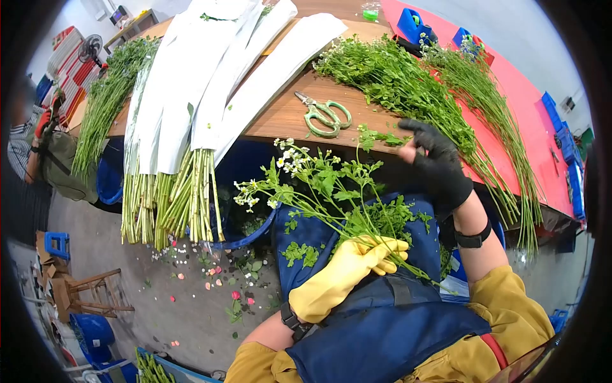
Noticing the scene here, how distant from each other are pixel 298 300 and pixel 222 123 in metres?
0.381

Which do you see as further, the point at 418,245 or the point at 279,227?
the point at 279,227

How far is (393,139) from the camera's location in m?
0.372

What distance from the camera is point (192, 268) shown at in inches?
41.31

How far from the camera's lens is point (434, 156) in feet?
0.757

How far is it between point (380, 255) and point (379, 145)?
0.748ft

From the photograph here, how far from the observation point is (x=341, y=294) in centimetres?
28.6

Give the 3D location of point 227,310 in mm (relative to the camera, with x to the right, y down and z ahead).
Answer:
(-445, 725, 949)

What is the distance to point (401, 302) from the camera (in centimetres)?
24.2

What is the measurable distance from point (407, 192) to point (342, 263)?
0.349 meters

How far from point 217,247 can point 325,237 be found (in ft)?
1.190

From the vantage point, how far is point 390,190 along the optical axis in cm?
52.8

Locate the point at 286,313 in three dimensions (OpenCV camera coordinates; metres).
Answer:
(-0.026, 0.209, 0.282)

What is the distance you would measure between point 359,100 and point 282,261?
0.446 meters

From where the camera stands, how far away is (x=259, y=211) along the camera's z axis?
3.442 feet

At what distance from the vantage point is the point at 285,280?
452 mm

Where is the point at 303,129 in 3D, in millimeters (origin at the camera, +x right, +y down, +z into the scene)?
(5, -128, 408)

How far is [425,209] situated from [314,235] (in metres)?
0.322

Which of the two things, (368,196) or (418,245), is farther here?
(368,196)

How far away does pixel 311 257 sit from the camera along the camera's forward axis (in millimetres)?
458
